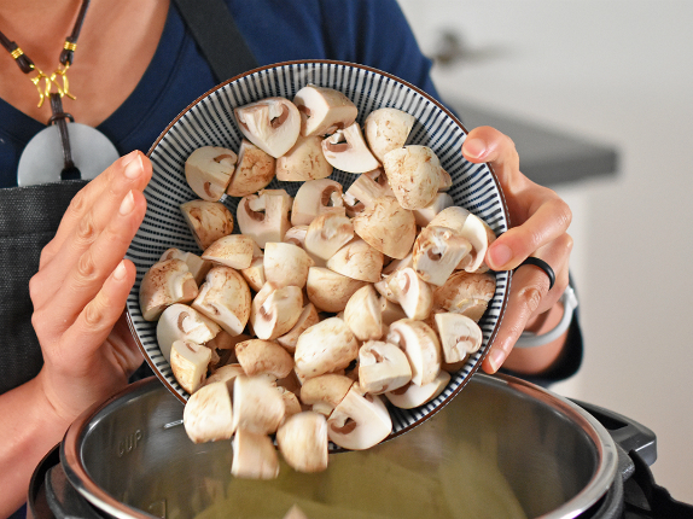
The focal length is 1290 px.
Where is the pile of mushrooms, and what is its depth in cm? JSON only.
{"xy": [316, 284], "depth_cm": 59.9}
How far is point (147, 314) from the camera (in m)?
0.591
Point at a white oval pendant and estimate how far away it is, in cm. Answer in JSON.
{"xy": [52, 155], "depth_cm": 68.5}
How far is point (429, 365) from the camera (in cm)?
56.2
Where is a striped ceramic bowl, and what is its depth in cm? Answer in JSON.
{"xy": [225, 133], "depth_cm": 61.6}
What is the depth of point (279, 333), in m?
0.593
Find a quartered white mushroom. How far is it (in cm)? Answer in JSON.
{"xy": [415, 175], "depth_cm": 58.1}
